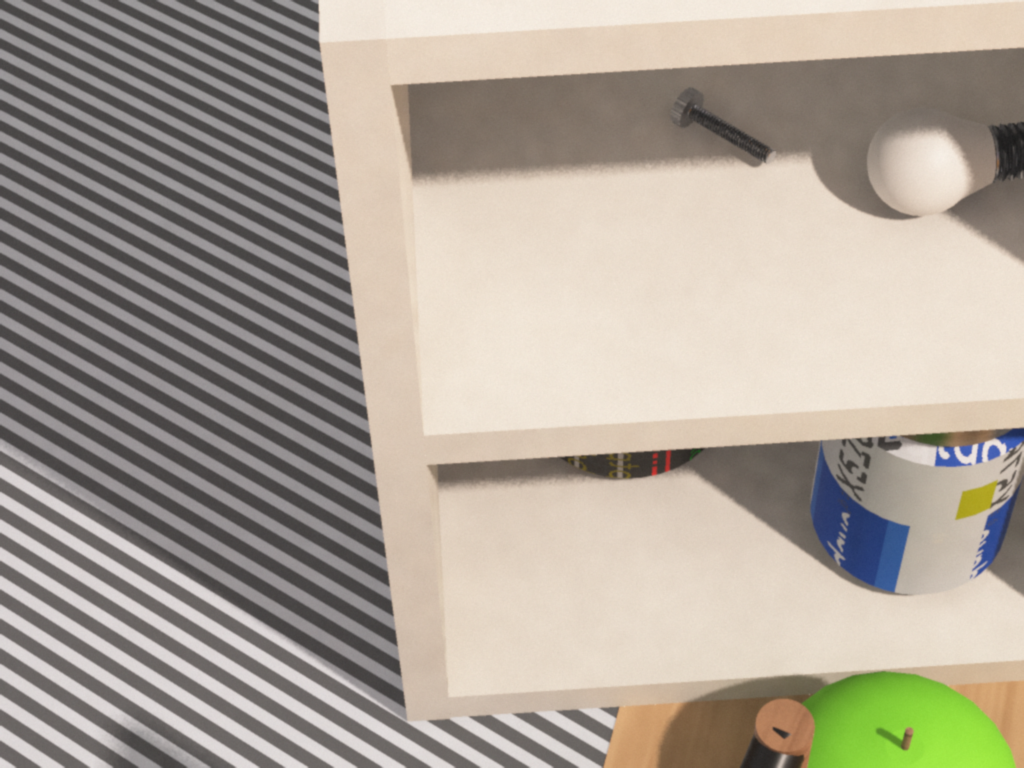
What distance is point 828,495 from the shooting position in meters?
0.724

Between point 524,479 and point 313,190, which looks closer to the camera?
point 524,479

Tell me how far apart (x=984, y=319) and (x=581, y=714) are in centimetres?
20.5

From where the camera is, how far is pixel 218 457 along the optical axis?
0.799 m

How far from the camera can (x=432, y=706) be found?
726 millimetres

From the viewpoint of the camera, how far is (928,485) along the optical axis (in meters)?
0.682

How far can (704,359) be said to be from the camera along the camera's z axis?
2.011 ft

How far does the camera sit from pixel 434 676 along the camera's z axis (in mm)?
710

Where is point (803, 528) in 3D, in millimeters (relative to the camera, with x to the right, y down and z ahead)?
(101, 50, 758)

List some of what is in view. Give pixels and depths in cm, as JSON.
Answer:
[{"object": "bolt", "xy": [695, 112], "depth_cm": 65.7}]

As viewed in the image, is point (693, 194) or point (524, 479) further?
point (524, 479)

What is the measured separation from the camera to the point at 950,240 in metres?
0.636

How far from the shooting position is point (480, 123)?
66.7 cm

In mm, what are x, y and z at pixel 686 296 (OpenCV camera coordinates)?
(50, -25, 626)

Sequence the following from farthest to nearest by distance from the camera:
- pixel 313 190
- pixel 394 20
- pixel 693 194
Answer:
pixel 313 190
pixel 693 194
pixel 394 20

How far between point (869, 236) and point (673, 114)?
70mm

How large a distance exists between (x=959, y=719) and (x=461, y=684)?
0.544 feet

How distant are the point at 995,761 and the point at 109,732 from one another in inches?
11.42
